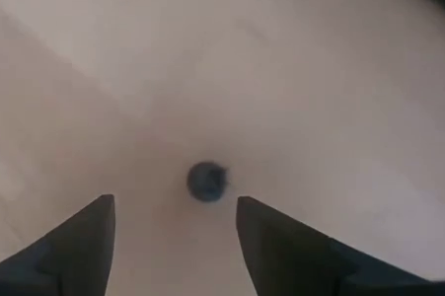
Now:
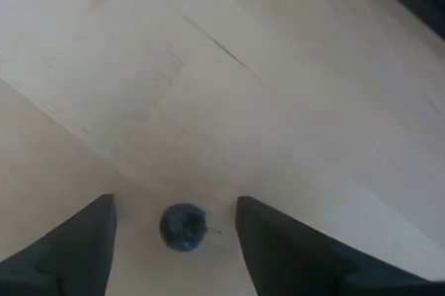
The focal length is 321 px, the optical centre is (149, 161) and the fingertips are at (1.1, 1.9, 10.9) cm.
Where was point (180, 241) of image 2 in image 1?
[204, 192]
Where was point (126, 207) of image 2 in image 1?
[161, 164]
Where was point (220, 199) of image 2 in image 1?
[238, 159]
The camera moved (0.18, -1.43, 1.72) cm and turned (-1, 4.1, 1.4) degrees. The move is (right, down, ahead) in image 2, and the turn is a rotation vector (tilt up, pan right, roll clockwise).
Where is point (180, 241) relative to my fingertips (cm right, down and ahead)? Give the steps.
In image 1: (204, 192)
Lens distortion: small
With the camera's turn undone = (204, 192) rotated by (1, -4.1, -1.4) degrees = (181, 185)
Parallax in y = 185 - 241 = -56 px
Pixels from centre = 185 - 161 = 24 px
Depth = (focal length * move down - pixels from centre * move ahead) / parallax = (321 * (-1.43) - 24 * 1.72) / (-56) = (-459.03 - 41.28) / (-56) = -500.31 / (-56) = 8.9 cm
Right of the camera = (x - centre x) * depth / focal length = (180 - 149) * 8.9 / 321 = 0.9 cm
Down from the camera = (y - centre y) * depth / focal length = (241 - 161) * 8.9 / 321 = 2.2 cm
From the fingertips = (right, down, depth) - fingertips = (0.9, 2.2, 8.9) - (1.1, 1.9, 10.9) = (-0.2, 0.3, -2.0) cm
Would the fingertips close on that exact spot? yes
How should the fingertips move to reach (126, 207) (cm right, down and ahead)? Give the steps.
In image 1: (161, 164)
Lens distortion: small
With the camera's turn undone = (161, 164) rotated by (1, -4.1, -1.4) degrees = (138, 158)
Parallax in y = 158 - 207 = -49 px
Pixels from centre = 158 - 161 = -3 px
Depth = (focal length * move down - pixels from centre * move ahead) / parallax = (321 * (-1.43) - (-3) * 1.72) / (-49) = (-459.03 - (-5.16)) / (-49) = -453.87 / (-49) = 9.3 cm
Right of the camera = (x - centre x) * depth / focal length = (126 - 149) * 9.3 / 321 = -0.7 cm
Down from the camera = (y - centre y) * depth / focal length = (207 - 161) * 9.3 / 321 = 1.3 cm
From the fingertips = (right, down, depth) - fingertips = (-0.7, 1.3, 9.3) - (1.1, 1.9, 10.9) = (-1.8, -0.6, -1.6) cm
Would the fingertips close on that exact spot? maybe
